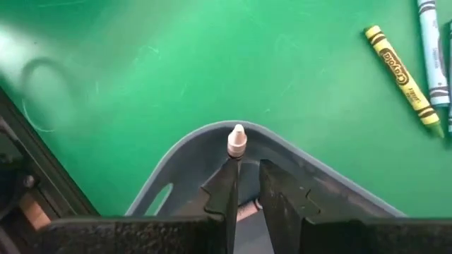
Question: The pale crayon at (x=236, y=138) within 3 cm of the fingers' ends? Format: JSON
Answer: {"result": true}

